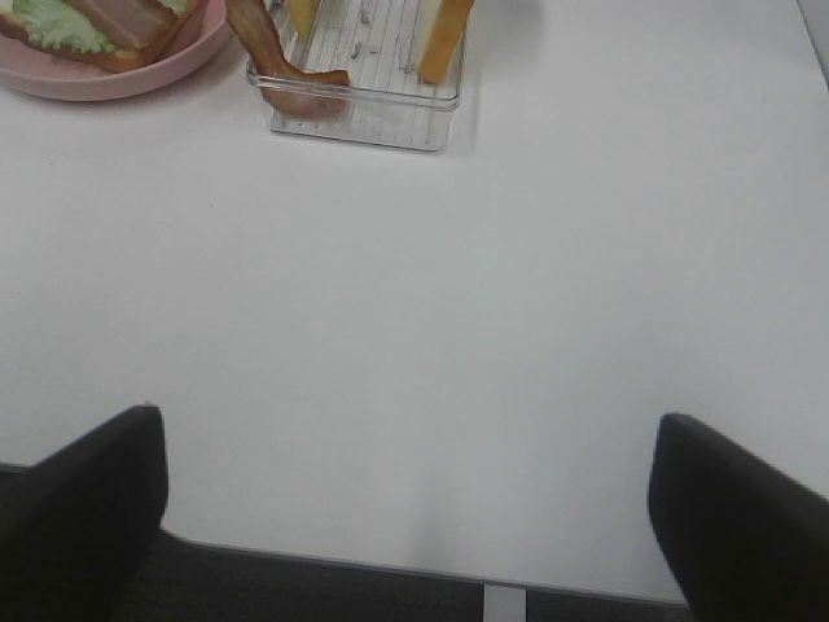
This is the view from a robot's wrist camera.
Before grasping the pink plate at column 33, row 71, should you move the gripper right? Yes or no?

No.

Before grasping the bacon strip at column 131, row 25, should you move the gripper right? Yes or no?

No.

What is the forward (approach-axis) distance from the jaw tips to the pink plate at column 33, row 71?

0.365 metres.

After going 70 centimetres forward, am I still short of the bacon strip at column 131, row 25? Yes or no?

No.

